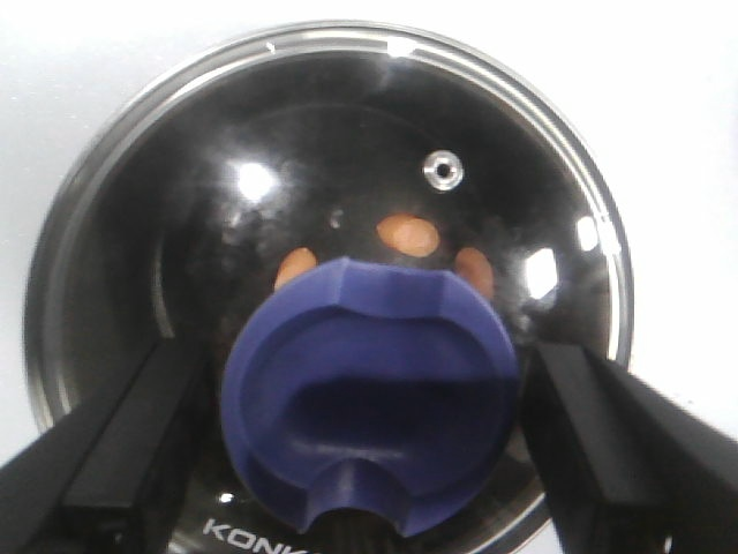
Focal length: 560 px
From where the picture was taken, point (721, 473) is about 0.067 m away.
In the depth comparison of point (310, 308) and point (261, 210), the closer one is point (310, 308).
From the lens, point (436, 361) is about 0.106 m away.
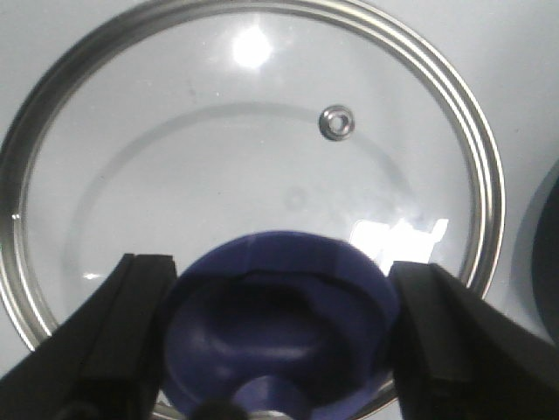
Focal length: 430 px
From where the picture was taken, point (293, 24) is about 0.177 m away.
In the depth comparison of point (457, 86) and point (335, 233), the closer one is point (457, 86).
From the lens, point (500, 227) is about 0.150 m away.
